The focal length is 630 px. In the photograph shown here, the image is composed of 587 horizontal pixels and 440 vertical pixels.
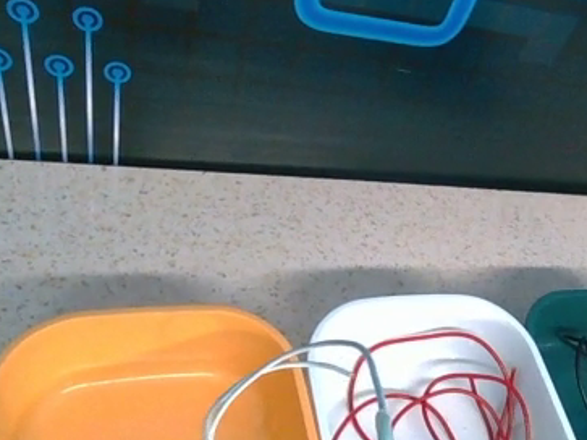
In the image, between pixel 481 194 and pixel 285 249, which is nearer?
pixel 285 249

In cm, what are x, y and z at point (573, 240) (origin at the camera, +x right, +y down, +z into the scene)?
(27.8, 1.9, 59.6)

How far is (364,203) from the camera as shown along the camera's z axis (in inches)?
22.07

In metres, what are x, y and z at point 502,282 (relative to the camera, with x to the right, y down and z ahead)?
(0.184, 0.055, 0.537)

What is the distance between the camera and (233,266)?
0.487 meters

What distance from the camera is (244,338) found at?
1.283ft

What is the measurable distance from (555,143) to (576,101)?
5.1 cm

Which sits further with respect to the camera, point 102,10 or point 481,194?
point 481,194

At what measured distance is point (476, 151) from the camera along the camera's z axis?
58.1 centimetres

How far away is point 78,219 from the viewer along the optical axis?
483 mm

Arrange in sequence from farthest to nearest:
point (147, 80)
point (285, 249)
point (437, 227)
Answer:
1. point (437, 227)
2. point (285, 249)
3. point (147, 80)

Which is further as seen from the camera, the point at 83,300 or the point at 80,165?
the point at 80,165

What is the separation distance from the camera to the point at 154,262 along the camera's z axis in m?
0.473

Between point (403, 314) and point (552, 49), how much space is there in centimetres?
25.9

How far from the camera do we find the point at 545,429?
387 millimetres

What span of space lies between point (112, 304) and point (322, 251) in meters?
0.165

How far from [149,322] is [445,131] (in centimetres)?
31.6

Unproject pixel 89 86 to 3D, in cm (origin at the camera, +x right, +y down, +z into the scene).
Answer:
(-14.1, -9.3, 47.3)

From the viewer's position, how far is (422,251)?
0.539 m

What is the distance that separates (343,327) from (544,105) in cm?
29.5

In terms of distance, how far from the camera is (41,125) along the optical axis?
19.34 inches

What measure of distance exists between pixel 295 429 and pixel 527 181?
1.290 feet

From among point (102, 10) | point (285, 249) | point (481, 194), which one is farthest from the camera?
point (481, 194)
